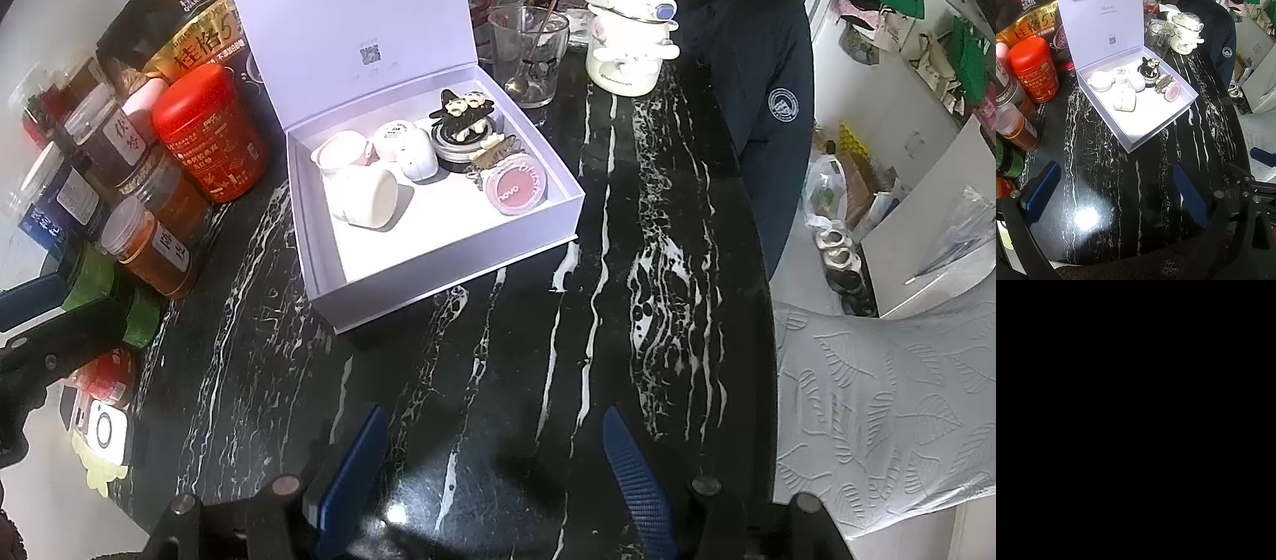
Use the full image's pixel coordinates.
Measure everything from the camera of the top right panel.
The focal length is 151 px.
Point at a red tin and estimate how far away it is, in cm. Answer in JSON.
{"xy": [1035, 70], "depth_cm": 25.2}
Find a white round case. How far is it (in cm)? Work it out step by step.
Position in the image: (1137, 81)
Edge pixels: (1132, 72), (1140, 91)
Size in the image = √((1140 − 1132)² + (91 − 72)²) = 21 px
Actual size ≈ 5.0 cm
Distance from the camera = focal length × actual size / size in the image = 151 × 5.0 / 21 = 36.0 cm
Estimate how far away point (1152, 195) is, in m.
0.27
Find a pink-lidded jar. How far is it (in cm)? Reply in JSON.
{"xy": [1120, 75], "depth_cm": 37.0}
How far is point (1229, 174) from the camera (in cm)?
13.6
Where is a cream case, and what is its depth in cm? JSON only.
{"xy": [1124, 99], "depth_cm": 31.2}
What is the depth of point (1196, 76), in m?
0.44
